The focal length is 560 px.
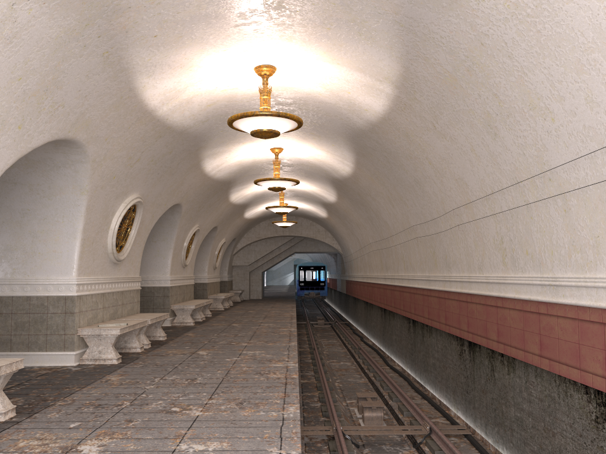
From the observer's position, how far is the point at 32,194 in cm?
768

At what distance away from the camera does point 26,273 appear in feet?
26.0

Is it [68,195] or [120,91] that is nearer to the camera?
[120,91]

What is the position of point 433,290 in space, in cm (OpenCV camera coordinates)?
(234, 114, 1012)

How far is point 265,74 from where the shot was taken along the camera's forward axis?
748 centimetres

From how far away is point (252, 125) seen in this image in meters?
7.25

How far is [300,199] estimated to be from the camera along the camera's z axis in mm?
20429

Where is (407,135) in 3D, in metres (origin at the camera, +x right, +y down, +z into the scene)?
(1.49, -1.31, 8.09)

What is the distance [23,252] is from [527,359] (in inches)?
265

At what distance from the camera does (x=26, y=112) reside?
542cm

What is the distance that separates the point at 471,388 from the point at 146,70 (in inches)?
247

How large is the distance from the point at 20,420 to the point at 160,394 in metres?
1.43

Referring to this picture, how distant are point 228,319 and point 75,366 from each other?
8.09 metres

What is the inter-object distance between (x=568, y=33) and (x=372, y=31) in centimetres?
236

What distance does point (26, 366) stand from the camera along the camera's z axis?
7.76 meters

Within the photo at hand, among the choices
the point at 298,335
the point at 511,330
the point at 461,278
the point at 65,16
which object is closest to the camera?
the point at 65,16

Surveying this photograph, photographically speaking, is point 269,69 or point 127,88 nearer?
point 127,88

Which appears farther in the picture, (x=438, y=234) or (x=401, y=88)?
(x=438, y=234)

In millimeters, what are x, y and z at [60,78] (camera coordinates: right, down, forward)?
(-2380, -1456, 5510)

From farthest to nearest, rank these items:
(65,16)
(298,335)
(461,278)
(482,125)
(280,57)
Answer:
(298,335) → (461,278) → (280,57) → (482,125) → (65,16)

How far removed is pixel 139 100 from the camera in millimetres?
7127

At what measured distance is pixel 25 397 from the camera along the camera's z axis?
5.78m

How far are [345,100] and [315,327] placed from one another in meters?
18.2
